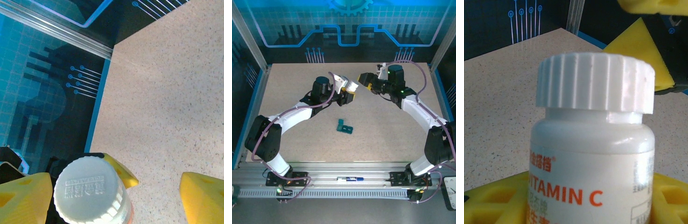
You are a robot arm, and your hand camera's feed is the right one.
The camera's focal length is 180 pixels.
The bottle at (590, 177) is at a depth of 4.4 centimetres.
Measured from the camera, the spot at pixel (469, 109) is 36.1 centimetres away.
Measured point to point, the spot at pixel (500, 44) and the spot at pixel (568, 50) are 20.4 centimetres apart.
